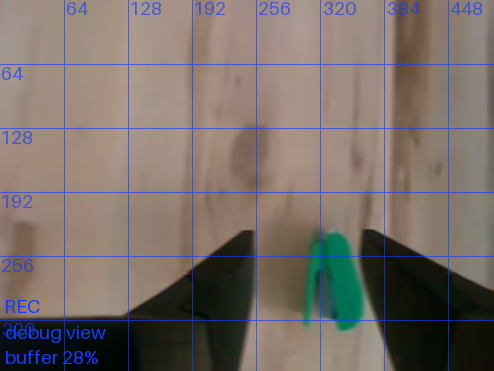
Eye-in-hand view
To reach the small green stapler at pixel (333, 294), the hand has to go right.
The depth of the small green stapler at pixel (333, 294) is 135 mm.
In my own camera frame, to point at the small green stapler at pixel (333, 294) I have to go down.
